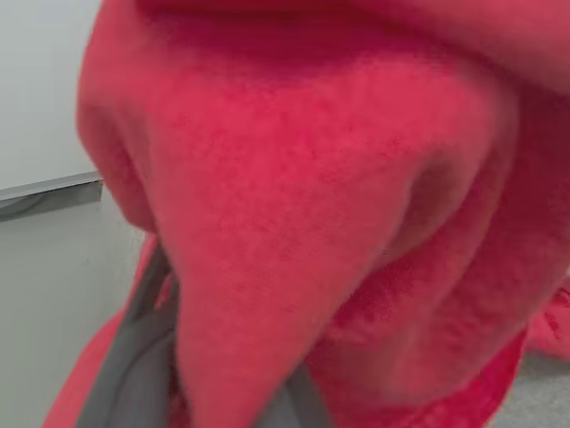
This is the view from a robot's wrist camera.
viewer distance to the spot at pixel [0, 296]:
70 cm
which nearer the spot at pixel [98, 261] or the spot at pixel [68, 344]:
the spot at pixel [68, 344]
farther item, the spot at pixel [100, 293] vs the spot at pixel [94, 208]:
the spot at pixel [94, 208]
